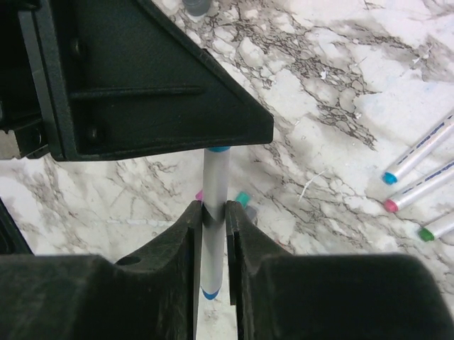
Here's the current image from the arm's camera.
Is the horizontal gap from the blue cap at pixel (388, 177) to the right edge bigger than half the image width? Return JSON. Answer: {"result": "no"}
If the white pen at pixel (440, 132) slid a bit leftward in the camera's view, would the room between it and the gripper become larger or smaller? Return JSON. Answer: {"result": "smaller"}
